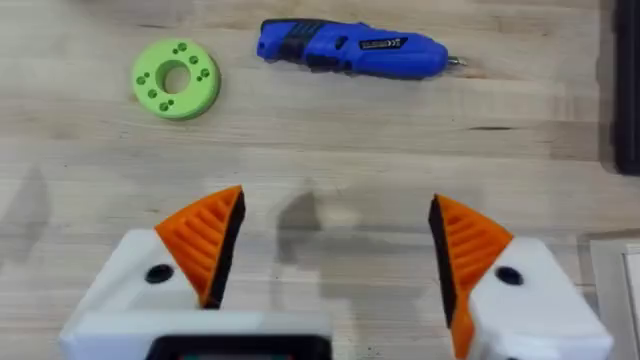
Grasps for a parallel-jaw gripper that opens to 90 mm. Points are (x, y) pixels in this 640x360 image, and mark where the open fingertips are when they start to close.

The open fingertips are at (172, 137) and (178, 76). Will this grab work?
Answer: Yes

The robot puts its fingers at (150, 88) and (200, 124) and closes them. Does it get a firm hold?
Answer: No

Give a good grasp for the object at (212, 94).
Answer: [[138, 49], [182, 85]]

